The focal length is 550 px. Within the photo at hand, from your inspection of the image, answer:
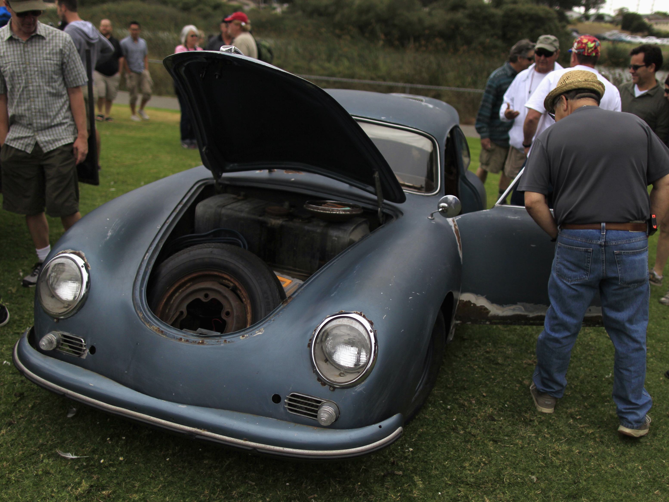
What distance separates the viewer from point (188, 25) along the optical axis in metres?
10.0

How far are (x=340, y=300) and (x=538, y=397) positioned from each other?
1.48m

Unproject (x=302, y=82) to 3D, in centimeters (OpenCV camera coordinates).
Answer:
(-15, -79, 259)

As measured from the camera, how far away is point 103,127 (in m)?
10.2

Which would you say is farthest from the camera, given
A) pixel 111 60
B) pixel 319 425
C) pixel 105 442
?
pixel 111 60

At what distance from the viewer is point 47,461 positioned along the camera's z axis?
239cm

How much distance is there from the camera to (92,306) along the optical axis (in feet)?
8.32

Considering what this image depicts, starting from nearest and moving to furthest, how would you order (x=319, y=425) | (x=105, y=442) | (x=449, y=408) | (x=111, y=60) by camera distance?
1. (x=319, y=425)
2. (x=105, y=442)
3. (x=449, y=408)
4. (x=111, y=60)

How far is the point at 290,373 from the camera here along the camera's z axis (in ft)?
7.32

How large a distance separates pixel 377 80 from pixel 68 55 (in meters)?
15.4

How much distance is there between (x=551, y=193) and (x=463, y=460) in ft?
5.17

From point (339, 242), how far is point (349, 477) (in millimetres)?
1330

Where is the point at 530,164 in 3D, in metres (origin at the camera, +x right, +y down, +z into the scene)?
(1.00, -0.44, 2.81)

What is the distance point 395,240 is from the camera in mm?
2898

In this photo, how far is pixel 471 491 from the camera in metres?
2.44

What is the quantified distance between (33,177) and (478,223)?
3011mm

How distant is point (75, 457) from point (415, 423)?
1635mm

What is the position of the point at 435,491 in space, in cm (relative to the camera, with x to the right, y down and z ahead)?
(44, 106, 242)

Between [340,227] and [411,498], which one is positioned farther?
[340,227]

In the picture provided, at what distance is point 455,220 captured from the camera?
3265mm

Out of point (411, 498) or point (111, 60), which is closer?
point (411, 498)

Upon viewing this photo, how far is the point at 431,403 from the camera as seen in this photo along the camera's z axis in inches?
122

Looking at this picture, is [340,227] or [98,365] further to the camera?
[340,227]
